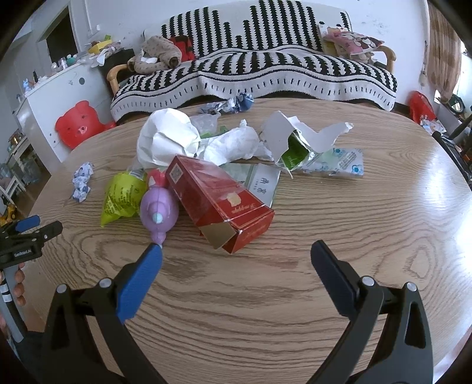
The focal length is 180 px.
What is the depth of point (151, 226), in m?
0.15
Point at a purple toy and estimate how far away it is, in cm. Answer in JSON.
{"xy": [159, 210], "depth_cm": 14.7}
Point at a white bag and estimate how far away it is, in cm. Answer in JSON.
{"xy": [168, 139], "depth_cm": 17.3}
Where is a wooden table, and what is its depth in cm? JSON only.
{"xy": [236, 295], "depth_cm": 13.4}
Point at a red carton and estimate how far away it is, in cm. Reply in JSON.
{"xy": [220, 202], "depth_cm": 13.6}
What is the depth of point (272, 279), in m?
0.14
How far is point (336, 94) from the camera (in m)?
0.66
